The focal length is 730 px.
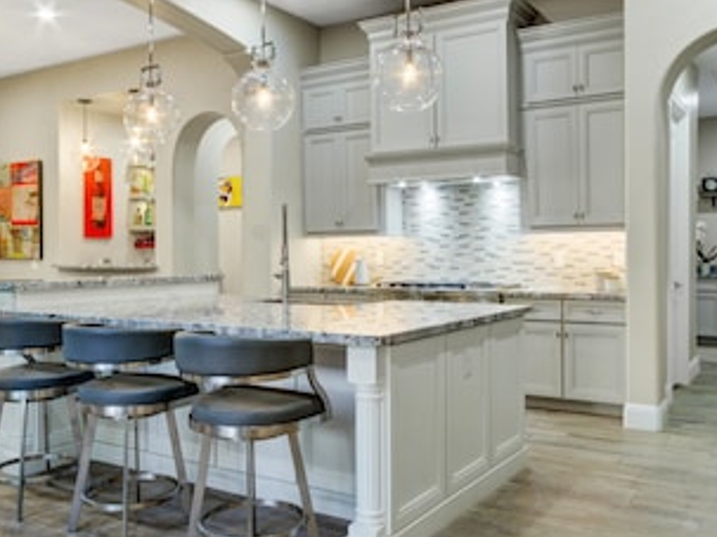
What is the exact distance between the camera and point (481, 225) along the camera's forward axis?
6.26 metres

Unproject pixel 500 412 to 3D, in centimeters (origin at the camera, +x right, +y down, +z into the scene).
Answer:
(72, 73, 373)

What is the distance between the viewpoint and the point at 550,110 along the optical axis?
5.54 m

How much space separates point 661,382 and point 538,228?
1437 millimetres

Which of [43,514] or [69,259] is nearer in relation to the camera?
[43,514]

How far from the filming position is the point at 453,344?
3.24 metres

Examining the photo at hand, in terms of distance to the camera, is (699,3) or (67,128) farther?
(67,128)

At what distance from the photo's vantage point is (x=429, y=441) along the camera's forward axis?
3074 mm

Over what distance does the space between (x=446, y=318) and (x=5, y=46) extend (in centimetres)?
668

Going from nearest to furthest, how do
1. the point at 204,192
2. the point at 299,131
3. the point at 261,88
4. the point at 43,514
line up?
1. the point at 43,514
2. the point at 261,88
3. the point at 299,131
4. the point at 204,192

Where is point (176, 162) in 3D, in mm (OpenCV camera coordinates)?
(-1990, -1165, 7853)

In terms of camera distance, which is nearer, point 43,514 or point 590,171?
point 43,514

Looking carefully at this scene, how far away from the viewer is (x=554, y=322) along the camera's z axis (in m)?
5.33

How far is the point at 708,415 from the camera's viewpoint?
17.6ft

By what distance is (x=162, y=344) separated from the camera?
320 cm

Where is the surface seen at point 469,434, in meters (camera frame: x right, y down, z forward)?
(0.52, 0.77, 3.41)

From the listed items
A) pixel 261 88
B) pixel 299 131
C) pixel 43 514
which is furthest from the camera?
pixel 299 131

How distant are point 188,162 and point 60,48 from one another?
1.88 meters

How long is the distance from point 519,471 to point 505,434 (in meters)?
0.28

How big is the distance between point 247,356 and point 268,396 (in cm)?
31

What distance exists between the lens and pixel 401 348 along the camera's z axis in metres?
2.85

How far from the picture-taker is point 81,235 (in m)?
8.94

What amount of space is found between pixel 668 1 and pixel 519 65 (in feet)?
3.99
